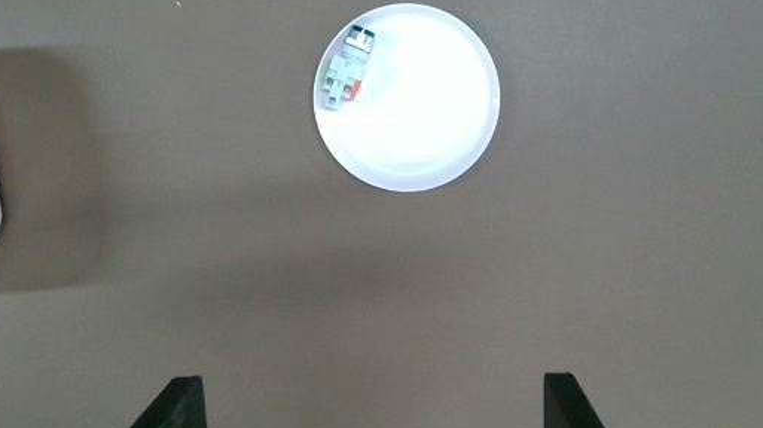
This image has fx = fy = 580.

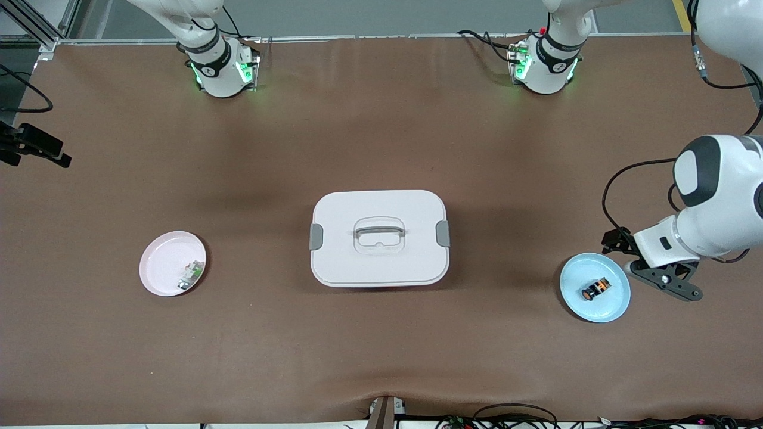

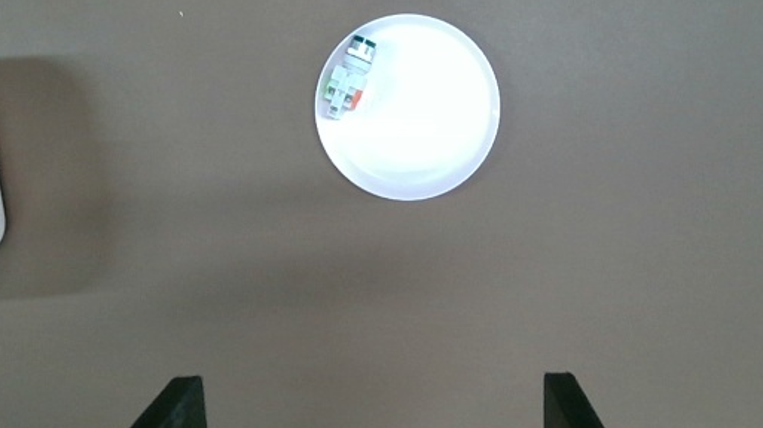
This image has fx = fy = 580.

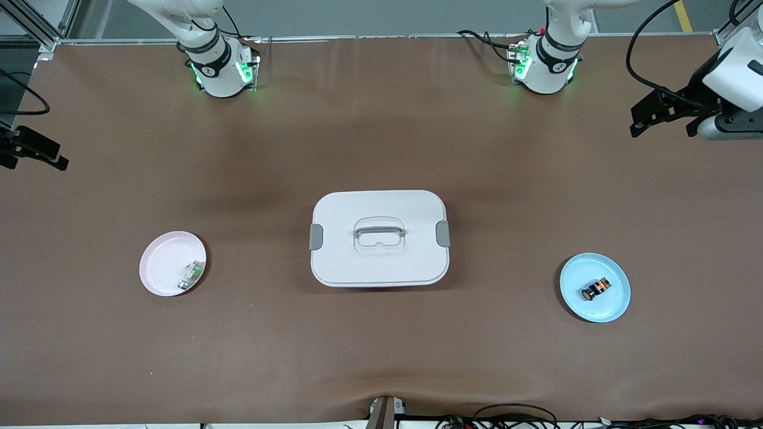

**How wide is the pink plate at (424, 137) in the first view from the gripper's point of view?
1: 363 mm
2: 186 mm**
2

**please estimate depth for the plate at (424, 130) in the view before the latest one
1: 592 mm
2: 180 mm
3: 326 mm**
1

